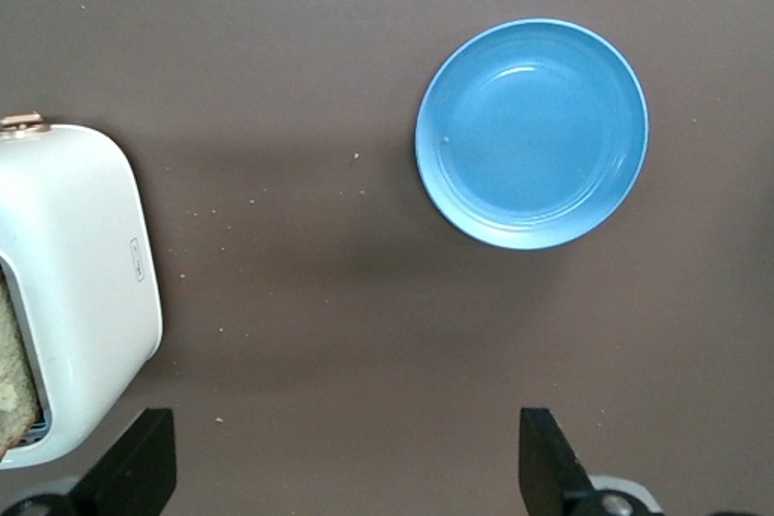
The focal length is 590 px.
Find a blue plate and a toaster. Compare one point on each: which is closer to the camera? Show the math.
Blue plate: pixel (533, 131), depth ~ 50.9 cm
Toaster: pixel (38, 199), depth ~ 37.4 cm
Compare the depths: 37.4 < 50.9
Closer: toaster
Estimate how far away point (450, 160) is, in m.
0.513
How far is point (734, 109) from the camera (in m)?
0.516
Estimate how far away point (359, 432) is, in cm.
59.3
